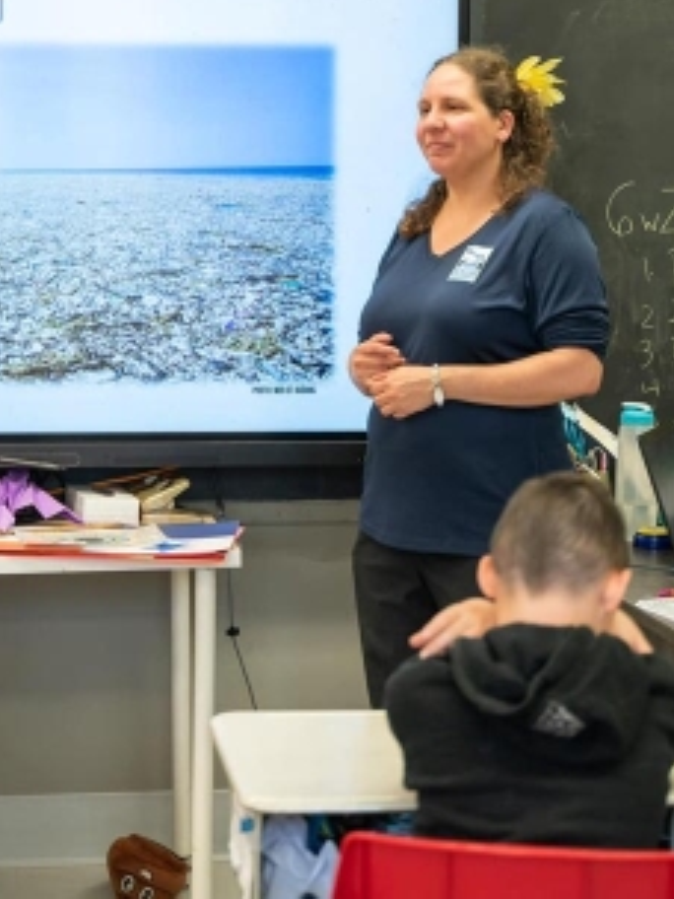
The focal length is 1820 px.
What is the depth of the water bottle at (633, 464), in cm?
392.4
